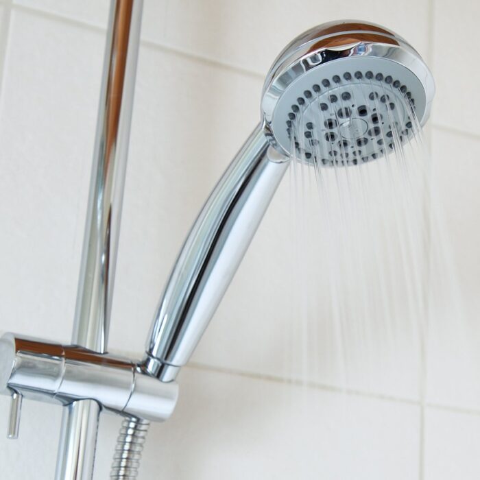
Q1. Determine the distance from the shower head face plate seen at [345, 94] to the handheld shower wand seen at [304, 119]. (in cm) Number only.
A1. 2.7

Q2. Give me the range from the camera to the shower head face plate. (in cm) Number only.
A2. 60.9

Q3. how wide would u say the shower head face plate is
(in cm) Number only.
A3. 8.5

